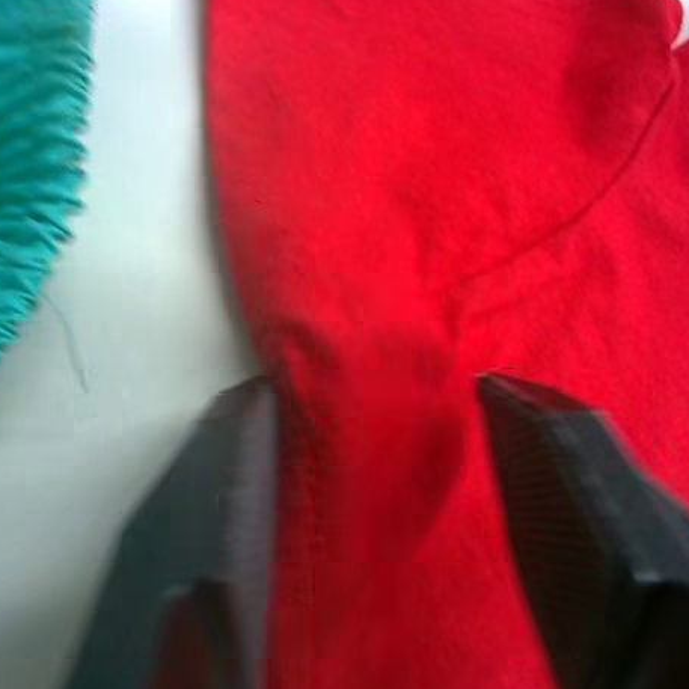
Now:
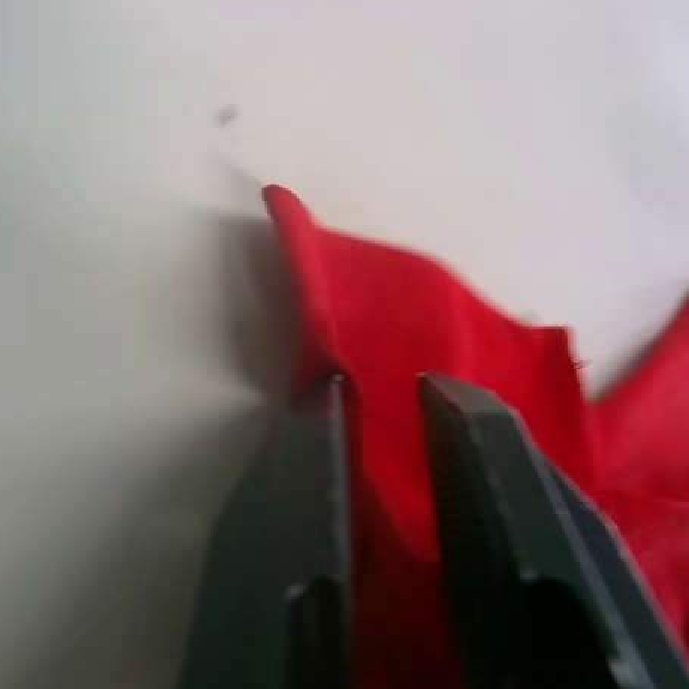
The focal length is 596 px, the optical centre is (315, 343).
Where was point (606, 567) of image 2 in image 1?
on the gripper
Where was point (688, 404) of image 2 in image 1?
out of view
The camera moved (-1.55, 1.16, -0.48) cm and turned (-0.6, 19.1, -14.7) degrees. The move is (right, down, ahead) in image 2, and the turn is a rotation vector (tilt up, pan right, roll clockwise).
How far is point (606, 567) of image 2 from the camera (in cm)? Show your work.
Match in image 1: it moves with the camera, so can't triangulate
Estimated depth: about 6.1 cm
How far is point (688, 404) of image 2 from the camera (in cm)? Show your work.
Match in image 1: out of view, so can't triangulate
Estimated depth: about 19.7 cm
